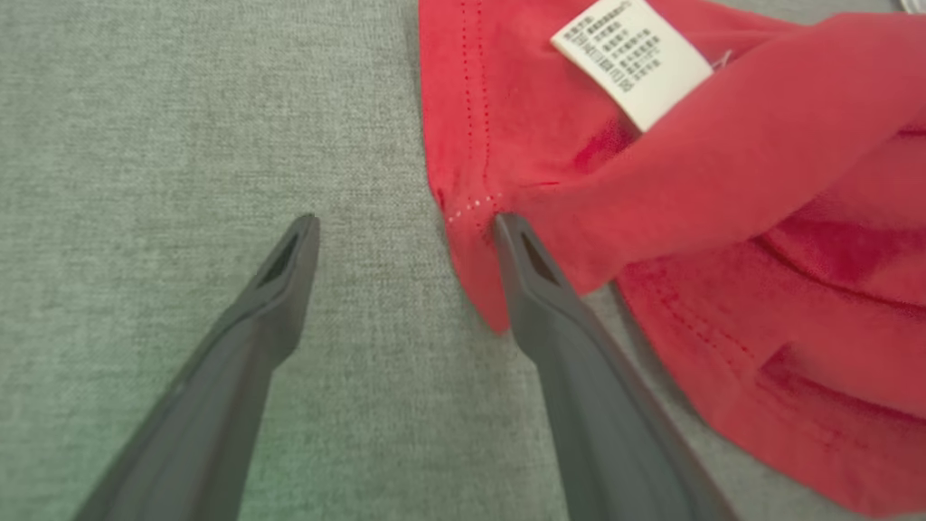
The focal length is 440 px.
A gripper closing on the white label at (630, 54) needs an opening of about 33 millimetres.
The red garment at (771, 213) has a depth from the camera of 97 millimetres.
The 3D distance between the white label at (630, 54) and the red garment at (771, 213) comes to 50 millimetres.
